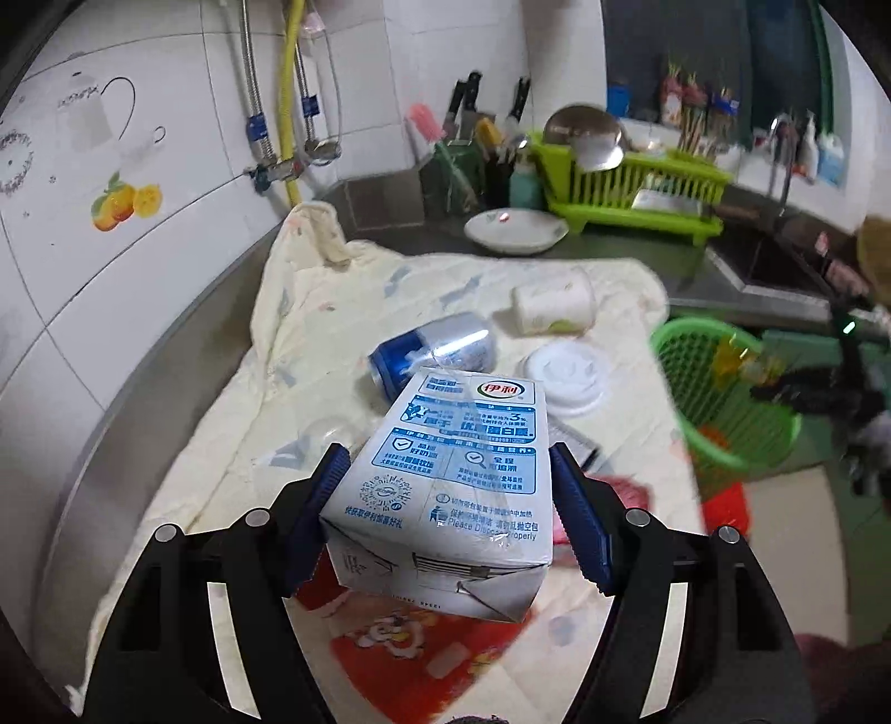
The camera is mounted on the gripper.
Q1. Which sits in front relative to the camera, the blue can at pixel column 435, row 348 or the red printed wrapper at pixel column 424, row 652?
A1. red printed wrapper

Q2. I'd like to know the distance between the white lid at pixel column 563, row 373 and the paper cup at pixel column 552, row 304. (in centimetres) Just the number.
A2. 7.9

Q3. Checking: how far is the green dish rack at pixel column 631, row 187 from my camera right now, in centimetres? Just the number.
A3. 51.0

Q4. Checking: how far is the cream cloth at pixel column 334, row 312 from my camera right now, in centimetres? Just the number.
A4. 45.8

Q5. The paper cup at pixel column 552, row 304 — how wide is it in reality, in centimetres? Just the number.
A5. 6.0

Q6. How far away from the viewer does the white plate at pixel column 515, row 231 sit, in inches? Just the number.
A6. 23.8

